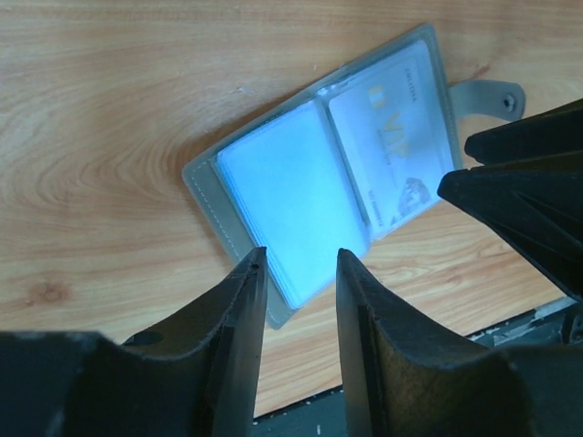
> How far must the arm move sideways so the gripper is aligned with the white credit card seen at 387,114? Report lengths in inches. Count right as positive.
1.8
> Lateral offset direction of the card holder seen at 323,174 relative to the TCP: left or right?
right
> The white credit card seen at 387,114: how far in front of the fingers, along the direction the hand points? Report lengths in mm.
99
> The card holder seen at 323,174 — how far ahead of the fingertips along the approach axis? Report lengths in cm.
6.8
